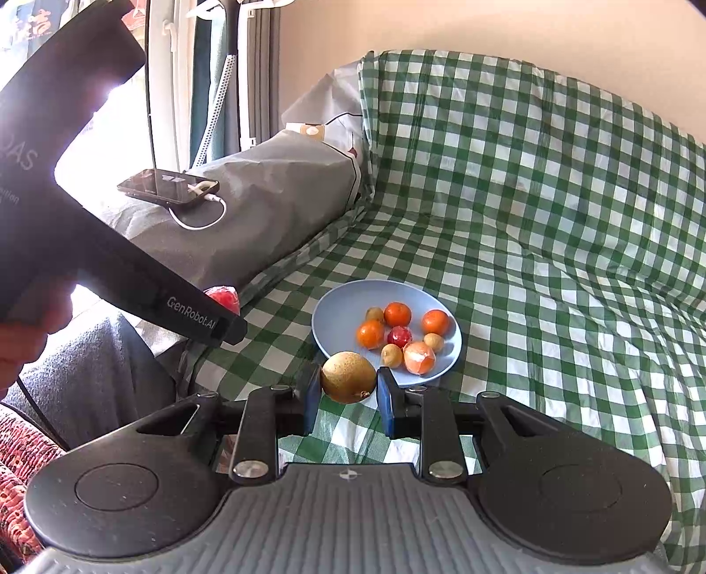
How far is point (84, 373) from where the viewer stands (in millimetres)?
242

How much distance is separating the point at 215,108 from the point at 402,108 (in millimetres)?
487

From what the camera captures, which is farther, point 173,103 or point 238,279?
point 173,103

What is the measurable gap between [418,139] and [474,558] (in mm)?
793

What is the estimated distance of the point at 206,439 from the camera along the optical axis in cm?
7.1

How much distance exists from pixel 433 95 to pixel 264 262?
0.551m

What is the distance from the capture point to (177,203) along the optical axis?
358 mm

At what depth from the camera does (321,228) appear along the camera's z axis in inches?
24.67

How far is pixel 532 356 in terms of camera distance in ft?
1.393

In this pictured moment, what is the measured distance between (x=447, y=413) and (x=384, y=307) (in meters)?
0.403

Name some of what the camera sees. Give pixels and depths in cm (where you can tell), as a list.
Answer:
- brown round fruit (349, 376): 12.9 cm
- plate (336, 305): 45.9 cm
- red fruit (224, 298)

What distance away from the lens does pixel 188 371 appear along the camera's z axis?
1.173ft

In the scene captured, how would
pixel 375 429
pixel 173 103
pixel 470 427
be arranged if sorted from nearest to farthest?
pixel 470 427, pixel 375 429, pixel 173 103

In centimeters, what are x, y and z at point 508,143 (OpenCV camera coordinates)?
(35.2, -33.9, 61.9)

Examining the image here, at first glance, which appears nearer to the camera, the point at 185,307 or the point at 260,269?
the point at 185,307

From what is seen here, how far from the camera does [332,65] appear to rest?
0.890m

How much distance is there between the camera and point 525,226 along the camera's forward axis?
2.193 ft

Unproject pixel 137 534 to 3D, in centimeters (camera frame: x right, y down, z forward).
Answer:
(-3.3, 3.7, 3.3)
